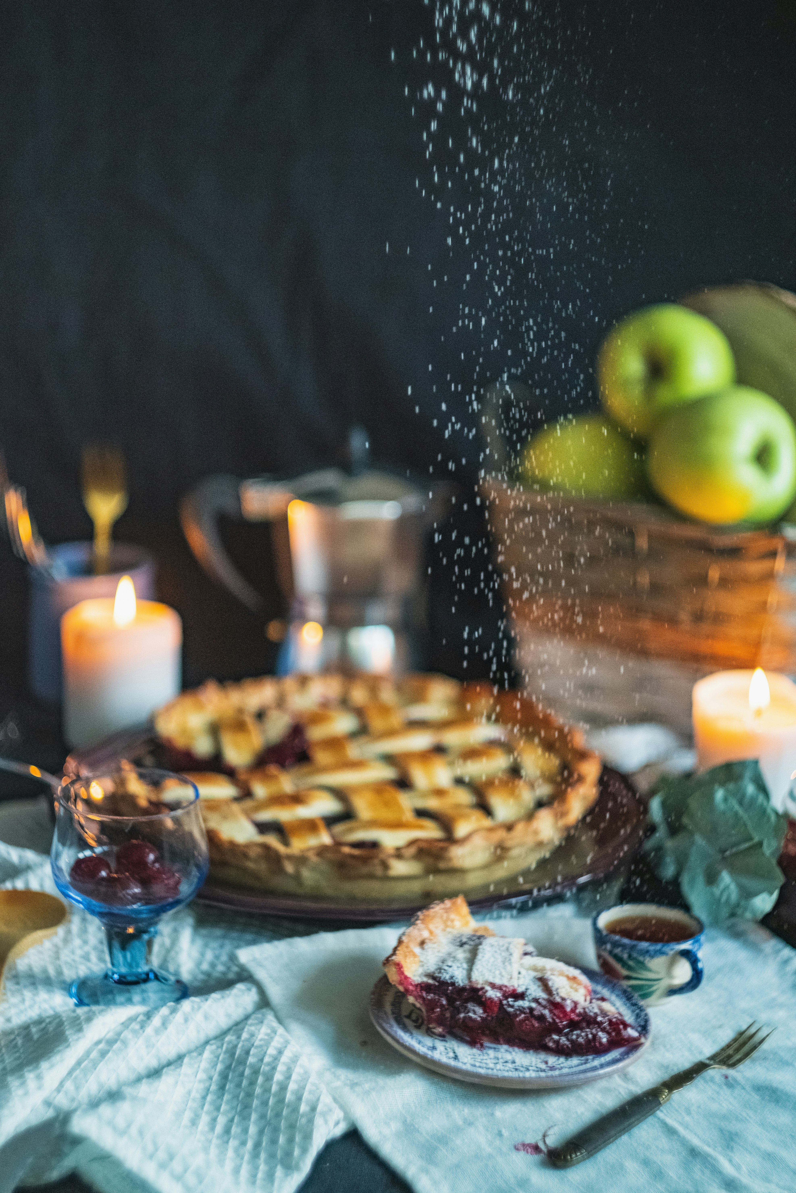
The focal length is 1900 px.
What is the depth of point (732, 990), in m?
1.031
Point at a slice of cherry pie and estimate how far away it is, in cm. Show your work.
Pixel: (499, 988)
Endpoints: (396, 945), (635, 1045)
Size in pixels = √((635 - 396)² + (1045 - 945)²) = 259 px
Physical size ≈ 13.0 cm
Depth = focal length · physical size / size in pixels = 1900 · 13.0 / 259 = 95.4 cm
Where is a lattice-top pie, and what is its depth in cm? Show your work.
Pixel: (374, 779)
Endpoints: (170, 761), (596, 790)
Size in pixels = √((596 - 170)² + (790 - 761)²) = 427 px
Physical size ≈ 28.1 cm
Depth = focal length · physical size / size in pixels = 1900 · 28.1 / 427 = 125.0 cm
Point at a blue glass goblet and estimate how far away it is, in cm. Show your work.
Pixel: (129, 872)
Endpoints: (127, 762), (129, 1003)
Size in pixels = √((129 - 127)² + (1003 - 762)²) = 241 px
Physical size ≈ 12.7 cm
Depth = focal length · physical size / size in pixels = 1900 · 12.7 / 241 = 100.1 cm
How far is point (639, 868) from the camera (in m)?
1.130
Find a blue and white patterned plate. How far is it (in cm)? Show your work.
Pixel: (501, 1055)
Endpoints: (380, 1033), (642, 1050)
Size in pixels = √((642 - 380)² + (1050 - 1033)²) = 263 px
Physical size ≈ 12.8 cm
Depth = focal length · physical size / size in pixels = 1900 · 12.8 / 263 = 92.5 cm
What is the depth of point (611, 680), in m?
1.441
